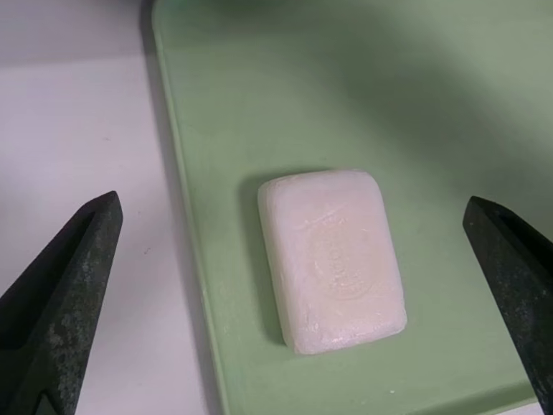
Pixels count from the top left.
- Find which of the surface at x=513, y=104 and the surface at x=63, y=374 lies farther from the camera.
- the surface at x=513, y=104
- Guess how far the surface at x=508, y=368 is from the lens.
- 260 mm
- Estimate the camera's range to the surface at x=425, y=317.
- 256 mm
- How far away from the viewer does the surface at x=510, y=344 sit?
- 263 mm
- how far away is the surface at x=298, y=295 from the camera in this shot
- 215 mm
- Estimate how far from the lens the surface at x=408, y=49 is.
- 292 mm
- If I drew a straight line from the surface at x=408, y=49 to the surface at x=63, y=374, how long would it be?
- 274 mm
